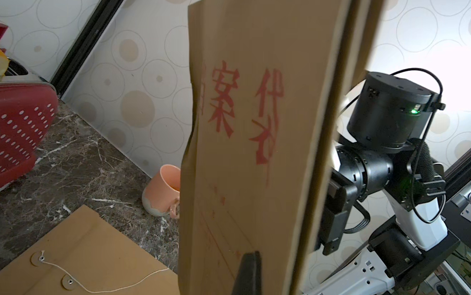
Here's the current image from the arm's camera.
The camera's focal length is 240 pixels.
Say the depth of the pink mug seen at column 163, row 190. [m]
Approx. 0.594 m.

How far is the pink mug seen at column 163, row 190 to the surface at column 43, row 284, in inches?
Approx. 9.7 in.

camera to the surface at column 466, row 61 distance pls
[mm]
Approx. 571 mm.

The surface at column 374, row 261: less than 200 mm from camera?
No.

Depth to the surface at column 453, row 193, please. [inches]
Approx. 25.0 in.

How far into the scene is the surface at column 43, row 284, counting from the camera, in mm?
Approx. 397 mm.

